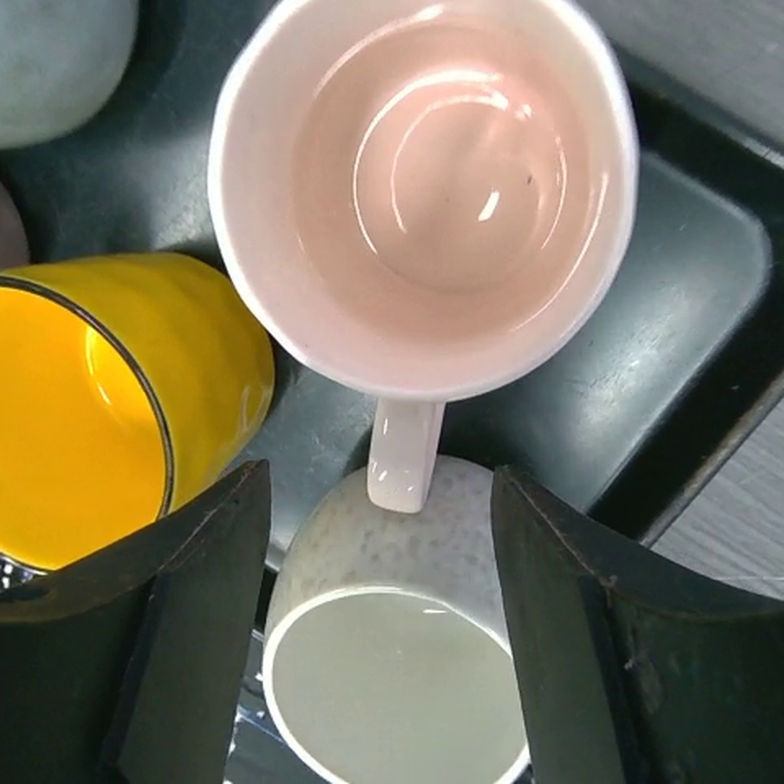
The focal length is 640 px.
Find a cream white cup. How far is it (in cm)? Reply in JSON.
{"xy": [289, 57], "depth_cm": 12.7}
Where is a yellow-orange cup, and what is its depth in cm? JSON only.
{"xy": [75, 396], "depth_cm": 23.3}
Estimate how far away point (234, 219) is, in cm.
13.8
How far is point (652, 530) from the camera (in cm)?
20.8
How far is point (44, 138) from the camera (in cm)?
20.4
